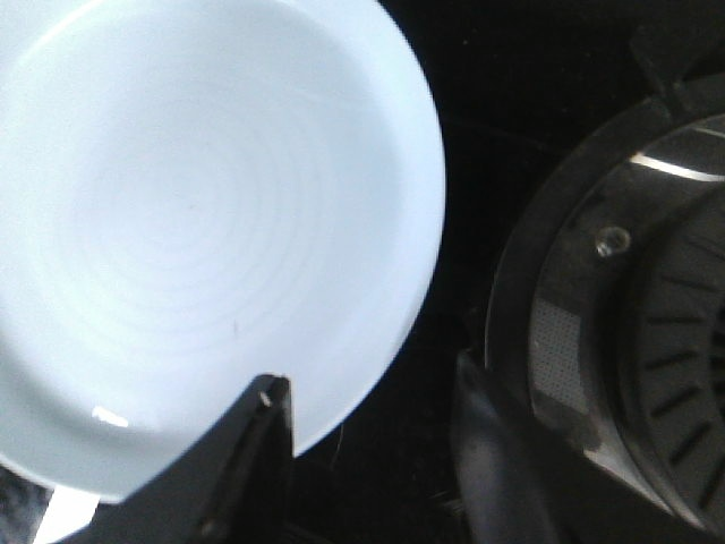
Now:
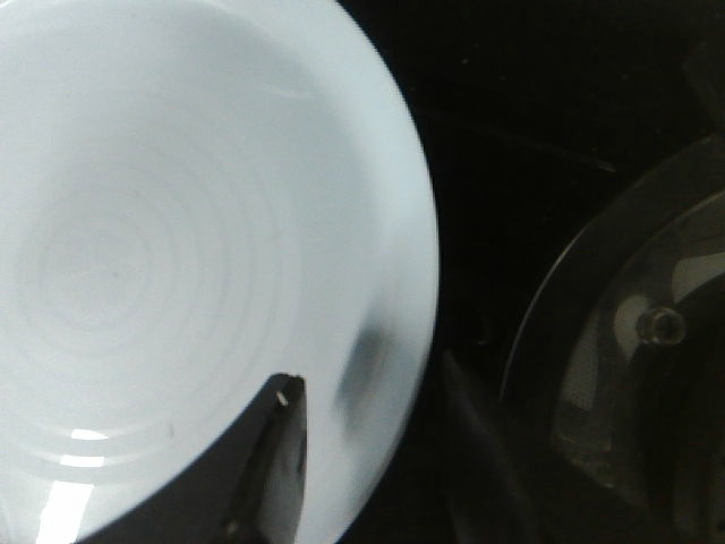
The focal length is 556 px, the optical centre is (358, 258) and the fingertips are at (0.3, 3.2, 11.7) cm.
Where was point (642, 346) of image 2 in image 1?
[598, 255]
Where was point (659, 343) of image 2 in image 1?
[610, 253]
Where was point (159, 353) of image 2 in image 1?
[225, 272]
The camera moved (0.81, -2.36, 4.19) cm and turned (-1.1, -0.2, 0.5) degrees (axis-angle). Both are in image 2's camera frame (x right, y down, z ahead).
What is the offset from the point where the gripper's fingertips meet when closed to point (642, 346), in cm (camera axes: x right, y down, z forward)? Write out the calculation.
Match in image 1: (598, 255)
Lens distortion: small
With the camera's turn undone = (598, 255) rotated by (1.1, 0.2, -0.5) degrees = (600, 242)
Parallax in y = 242 - 346 = -104 px
Pixels from centre = 242 - 258 = -16 px
Depth = (focal length * move down - pixels from centre * move ahead) / parallax = (556 * (-2.36) - (-16) * 4.19) / (-104) = (-1312.16 - (-67.04)) / (-104) = -1245.12 / (-104) = 12.0 cm
Right of the camera = (x - centre x) * depth / focal length = (642 - 358) * 12.0 / 556 = 6.1 cm
Down from the camera = (y - centre y) * depth / focal length = (346 - 258) * 12.0 / 556 = 1.9 cm
Offset = (right, down, depth) - fingertips = (6.1, 1.9, 12.0) - (0.3, 3.2, 11.7) = (5.8, -1.3, 0.3) cm
Would closing now pinch that exact spot? no
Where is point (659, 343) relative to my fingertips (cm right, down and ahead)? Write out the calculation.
Match in image 1: (610, 253)
Lens distortion: small
With the camera's turn undone = (610, 253) rotated by (1.1, 0.2, -0.5) degrees = (612, 240)
Parallax in y = 240 - 343 = -103 px
Pixels from centre = 240 - 258 = -18 px
Depth = (focal length * move down - pixels from centre * move ahead) / parallax = (556 * (-2.36) - (-18) * 4.19) / (-103) = (-1312.16 - (-75.42)) / (-103) = -1236.74 / (-103) = 12.0 cm
Right of the camera = (x - centre x) * depth / focal length = (659 - 358) * 12.0 / 556 = 6.5 cm
Down from the camera = (y - centre y) * depth / focal length = (343 - 258) * 12.0 / 556 = 1.8 cm
Offset = (right, down, depth) - fingertips = (6.5, 1.8, 12.0) - (0.3, 3.2, 11.7) = (6.2, -1.4, 0.3) cm
Would closing now pinch that exact spot? no
